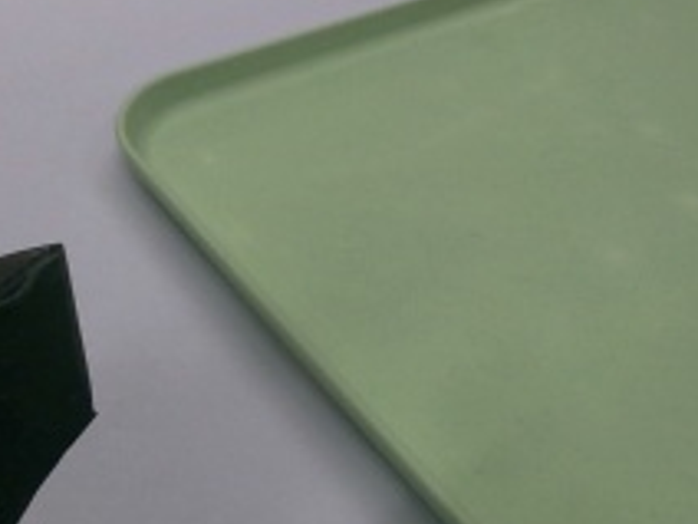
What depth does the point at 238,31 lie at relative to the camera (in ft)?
1.011

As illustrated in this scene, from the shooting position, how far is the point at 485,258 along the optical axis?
0.214 m

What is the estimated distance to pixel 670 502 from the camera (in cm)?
16.1

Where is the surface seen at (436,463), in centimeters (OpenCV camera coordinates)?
(2.0, 4.7, 16.4)

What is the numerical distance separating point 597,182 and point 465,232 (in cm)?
5.7

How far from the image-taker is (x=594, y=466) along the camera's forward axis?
16.6 centimetres

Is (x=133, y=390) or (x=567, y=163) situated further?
(x=567, y=163)

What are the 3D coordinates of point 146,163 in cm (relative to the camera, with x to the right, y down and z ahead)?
(-6.5, -3.2, 23.5)

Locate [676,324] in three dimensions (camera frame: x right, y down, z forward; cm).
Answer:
(9.4, 1.8, 20.0)

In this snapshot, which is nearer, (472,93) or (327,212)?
(327,212)

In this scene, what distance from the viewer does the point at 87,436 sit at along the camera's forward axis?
166mm

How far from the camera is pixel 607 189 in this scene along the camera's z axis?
9.52 inches

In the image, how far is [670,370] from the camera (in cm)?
18.8

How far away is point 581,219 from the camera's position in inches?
9.04

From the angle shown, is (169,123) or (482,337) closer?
(482,337)

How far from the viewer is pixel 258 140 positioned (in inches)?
9.80

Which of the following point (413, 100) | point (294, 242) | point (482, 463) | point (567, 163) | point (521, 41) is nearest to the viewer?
point (482, 463)

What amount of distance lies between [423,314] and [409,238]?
30 mm

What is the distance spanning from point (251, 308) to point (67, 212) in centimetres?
6.9

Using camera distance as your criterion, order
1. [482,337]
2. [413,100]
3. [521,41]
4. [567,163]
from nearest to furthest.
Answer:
[482,337] → [567,163] → [413,100] → [521,41]

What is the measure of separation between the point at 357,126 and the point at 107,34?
0.118 meters

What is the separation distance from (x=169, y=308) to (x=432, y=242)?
8.0cm

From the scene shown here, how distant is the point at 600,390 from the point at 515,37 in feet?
0.608
